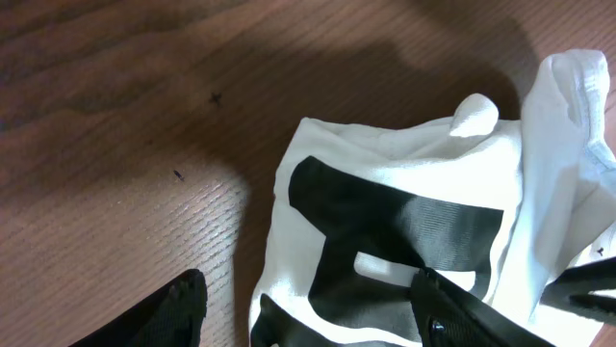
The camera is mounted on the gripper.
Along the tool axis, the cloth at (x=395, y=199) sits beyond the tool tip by 0.7 in.
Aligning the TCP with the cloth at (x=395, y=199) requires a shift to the right.
